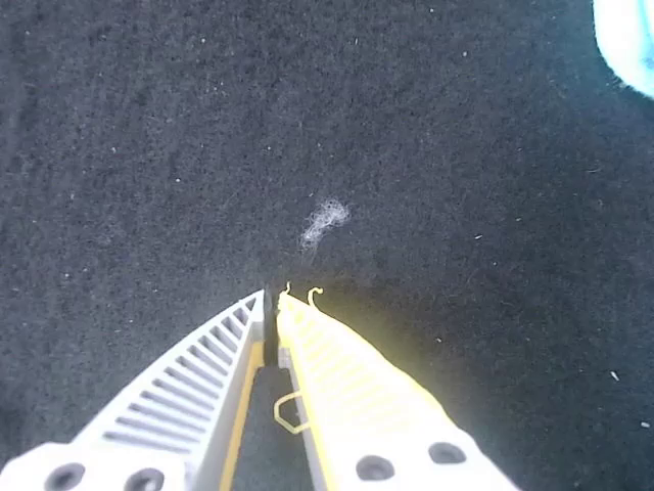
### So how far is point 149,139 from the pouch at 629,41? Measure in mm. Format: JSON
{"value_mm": 165}

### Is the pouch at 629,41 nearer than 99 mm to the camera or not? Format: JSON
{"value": false}

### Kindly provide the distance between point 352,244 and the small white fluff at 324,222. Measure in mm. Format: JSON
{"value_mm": 12}

